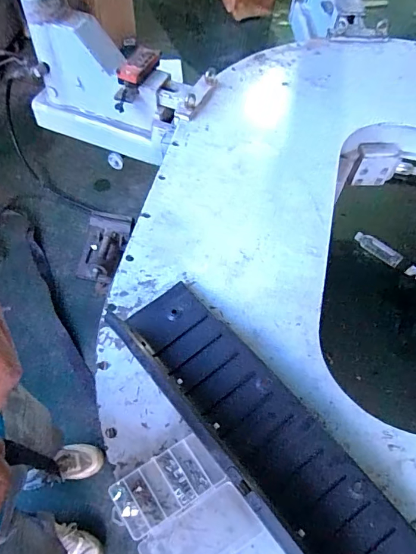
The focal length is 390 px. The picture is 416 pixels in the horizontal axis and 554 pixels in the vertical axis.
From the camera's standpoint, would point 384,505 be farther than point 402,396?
No

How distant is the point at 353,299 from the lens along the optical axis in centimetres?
177.4

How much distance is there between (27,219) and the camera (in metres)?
1.71

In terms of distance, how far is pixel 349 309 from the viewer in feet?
5.77

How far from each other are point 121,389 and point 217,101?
1.03 m

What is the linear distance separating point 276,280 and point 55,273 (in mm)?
995

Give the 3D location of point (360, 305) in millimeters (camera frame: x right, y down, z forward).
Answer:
(658, 149, 1761)

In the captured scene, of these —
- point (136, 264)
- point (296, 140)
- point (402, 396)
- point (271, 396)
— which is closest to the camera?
point (271, 396)

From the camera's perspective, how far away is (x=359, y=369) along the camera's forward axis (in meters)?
1.64

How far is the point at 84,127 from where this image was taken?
154.6 cm

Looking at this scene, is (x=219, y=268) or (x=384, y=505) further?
(x=219, y=268)

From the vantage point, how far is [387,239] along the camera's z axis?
1.85 m

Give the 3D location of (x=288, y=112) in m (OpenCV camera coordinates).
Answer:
(0.251, -0.516, 1.404)

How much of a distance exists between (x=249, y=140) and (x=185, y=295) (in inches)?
23.89

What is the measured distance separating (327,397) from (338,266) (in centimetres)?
109.8

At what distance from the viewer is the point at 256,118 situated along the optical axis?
4.483 feet

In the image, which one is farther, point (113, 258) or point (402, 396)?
point (402, 396)

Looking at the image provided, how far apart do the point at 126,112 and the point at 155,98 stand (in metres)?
0.13

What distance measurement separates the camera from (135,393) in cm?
77.7

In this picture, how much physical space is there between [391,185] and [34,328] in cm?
180.5

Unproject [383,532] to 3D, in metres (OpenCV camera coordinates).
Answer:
(0.296, 0.439, 0.623)

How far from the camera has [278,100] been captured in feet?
4.70

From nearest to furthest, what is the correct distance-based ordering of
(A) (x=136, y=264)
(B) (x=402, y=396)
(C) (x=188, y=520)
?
1. (C) (x=188, y=520)
2. (A) (x=136, y=264)
3. (B) (x=402, y=396)
